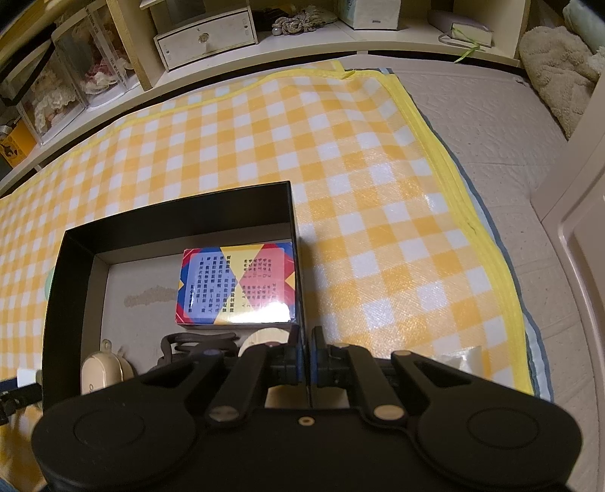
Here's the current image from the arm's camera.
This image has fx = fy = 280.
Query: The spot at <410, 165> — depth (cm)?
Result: Approximately 23.1 cm.
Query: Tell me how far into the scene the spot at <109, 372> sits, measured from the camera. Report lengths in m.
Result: Approximately 0.153 m.
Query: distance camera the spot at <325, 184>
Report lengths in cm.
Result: Approximately 23.7 cm.
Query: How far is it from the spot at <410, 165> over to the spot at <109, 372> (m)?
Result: Approximately 0.297 m.
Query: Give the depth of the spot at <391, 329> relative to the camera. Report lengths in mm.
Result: Approximately 179 mm.
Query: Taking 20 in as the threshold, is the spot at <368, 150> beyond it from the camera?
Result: No.
